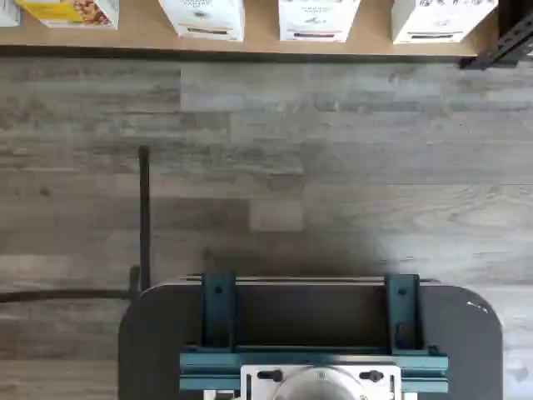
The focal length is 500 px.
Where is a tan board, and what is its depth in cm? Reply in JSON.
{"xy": [145, 28], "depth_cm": 92.7}
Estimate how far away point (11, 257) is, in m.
1.00
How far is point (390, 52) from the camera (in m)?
0.92
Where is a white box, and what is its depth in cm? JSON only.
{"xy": [420, 21], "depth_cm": 79.1}
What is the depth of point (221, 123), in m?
0.99
